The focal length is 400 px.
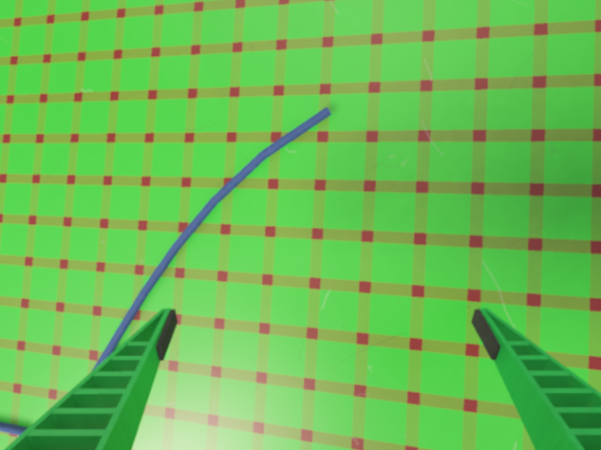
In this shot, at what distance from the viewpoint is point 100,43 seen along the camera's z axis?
23.1cm

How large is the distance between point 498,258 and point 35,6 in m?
0.30

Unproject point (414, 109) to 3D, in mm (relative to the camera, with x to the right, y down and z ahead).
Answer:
(54, -55, 191)

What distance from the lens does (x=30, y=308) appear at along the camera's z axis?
9.06 inches

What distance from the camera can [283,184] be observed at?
202 millimetres

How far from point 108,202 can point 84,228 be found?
0.02 m

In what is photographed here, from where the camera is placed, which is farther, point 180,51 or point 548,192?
point 180,51

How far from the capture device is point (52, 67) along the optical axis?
23.8cm

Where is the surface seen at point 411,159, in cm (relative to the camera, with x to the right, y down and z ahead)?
(5.2, -3.1, 18.9)

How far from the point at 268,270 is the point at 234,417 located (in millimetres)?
75

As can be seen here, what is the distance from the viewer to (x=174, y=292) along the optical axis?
0.21 meters

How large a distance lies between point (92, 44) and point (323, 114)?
14.6cm

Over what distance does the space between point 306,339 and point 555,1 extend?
0.628 feet

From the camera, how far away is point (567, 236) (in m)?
0.17

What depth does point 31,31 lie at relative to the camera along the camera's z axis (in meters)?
0.24

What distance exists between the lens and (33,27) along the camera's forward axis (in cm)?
24.3

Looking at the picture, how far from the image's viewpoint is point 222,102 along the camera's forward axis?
21.2 cm

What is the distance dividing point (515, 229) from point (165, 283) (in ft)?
0.56

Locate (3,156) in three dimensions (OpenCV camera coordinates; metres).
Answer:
(-0.179, -0.041, 0.241)

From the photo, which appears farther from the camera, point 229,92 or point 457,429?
point 229,92
